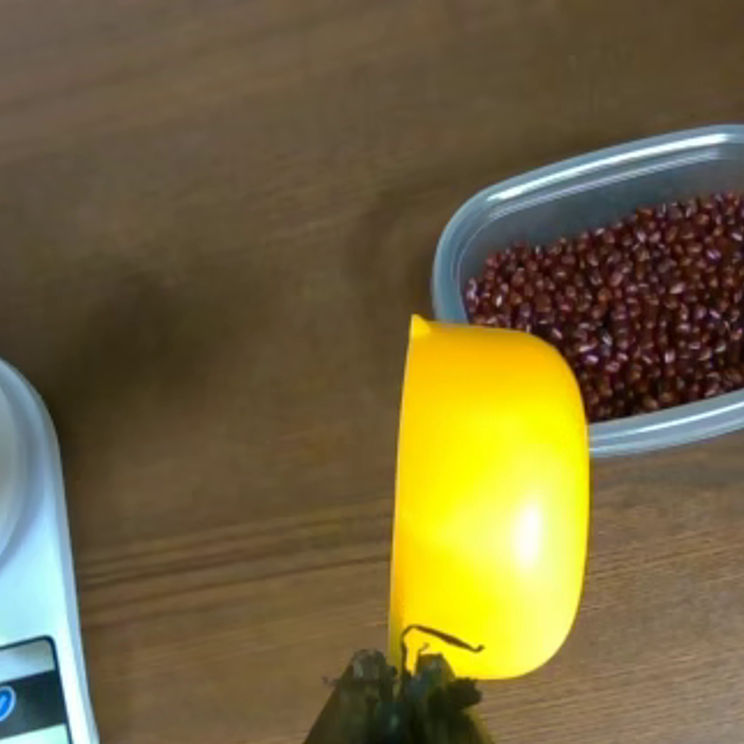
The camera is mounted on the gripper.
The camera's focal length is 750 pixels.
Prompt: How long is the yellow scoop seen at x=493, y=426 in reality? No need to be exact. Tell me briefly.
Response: Maybe 2 in.

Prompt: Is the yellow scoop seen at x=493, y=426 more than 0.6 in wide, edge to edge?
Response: Yes.

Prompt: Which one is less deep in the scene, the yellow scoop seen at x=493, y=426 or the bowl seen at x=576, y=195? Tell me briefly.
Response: It looks like the yellow scoop is nearer.

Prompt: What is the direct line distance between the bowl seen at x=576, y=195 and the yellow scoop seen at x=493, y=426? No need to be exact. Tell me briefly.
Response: It comes to 9 in.

